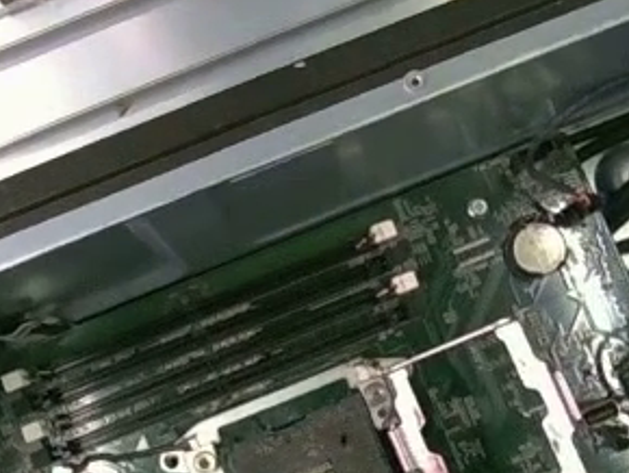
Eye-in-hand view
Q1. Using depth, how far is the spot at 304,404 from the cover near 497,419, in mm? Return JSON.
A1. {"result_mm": 74}

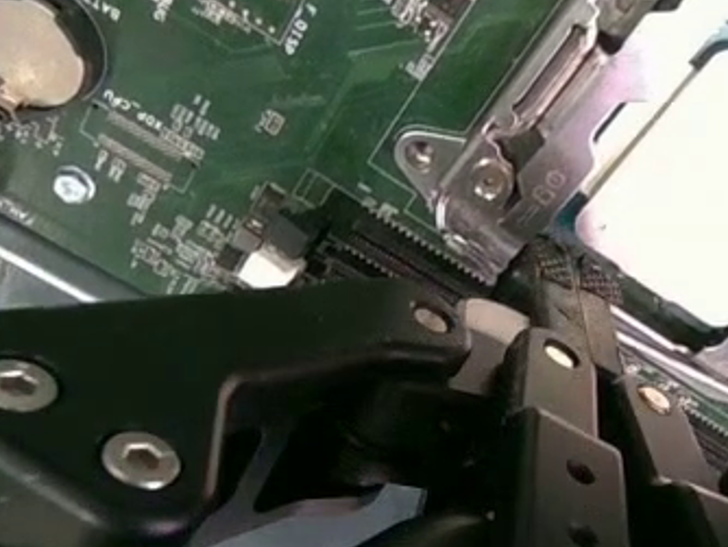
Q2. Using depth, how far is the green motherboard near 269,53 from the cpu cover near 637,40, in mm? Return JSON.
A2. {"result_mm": 63}

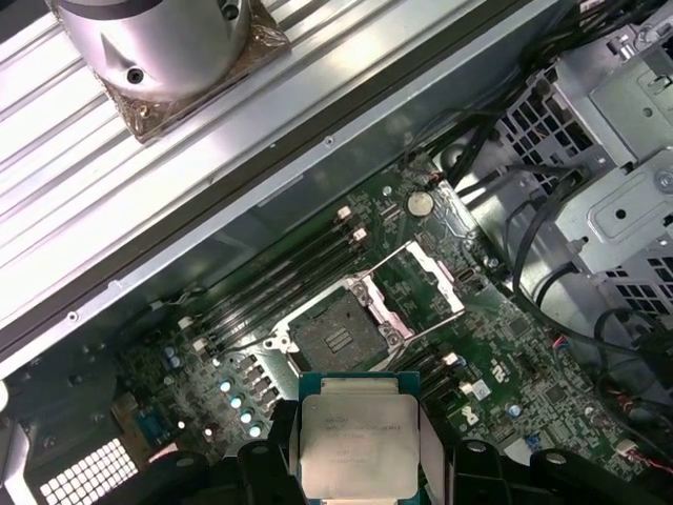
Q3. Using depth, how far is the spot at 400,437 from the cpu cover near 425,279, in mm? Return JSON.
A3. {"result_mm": 187}

